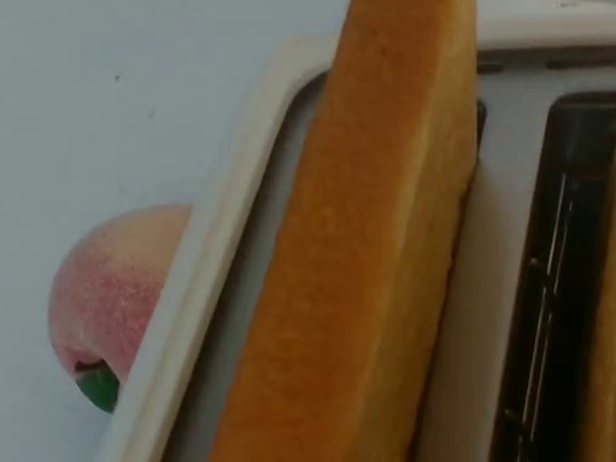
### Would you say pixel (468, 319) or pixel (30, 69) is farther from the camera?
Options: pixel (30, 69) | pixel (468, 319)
pixel (30, 69)

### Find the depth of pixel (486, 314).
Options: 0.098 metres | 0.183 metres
0.183 metres

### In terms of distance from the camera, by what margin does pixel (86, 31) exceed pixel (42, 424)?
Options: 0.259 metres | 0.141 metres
0.141 metres

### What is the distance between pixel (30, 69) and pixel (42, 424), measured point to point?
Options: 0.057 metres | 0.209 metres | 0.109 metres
0.209 metres

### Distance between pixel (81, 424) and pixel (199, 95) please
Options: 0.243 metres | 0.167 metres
0.167 metres

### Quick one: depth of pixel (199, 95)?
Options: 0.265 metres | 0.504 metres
0.504 metres

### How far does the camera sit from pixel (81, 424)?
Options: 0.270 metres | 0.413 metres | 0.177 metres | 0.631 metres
0.413 metres

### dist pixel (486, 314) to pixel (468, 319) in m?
0.003 metres

